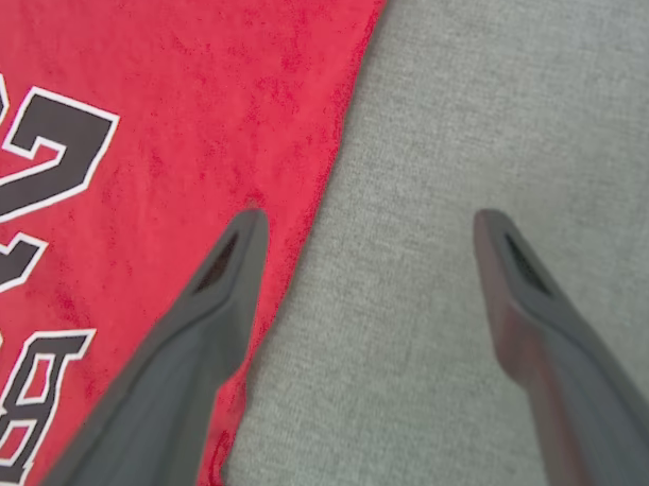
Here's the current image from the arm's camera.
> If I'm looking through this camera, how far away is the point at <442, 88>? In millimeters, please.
About 196 millimeters
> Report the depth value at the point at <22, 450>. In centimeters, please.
About 21.0 centimeters
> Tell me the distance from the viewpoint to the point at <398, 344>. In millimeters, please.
About 193 millimeters
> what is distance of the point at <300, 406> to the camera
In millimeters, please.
About 197 millimeters
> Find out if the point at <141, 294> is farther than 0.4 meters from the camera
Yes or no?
No
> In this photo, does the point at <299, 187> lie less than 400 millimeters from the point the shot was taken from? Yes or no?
Yes
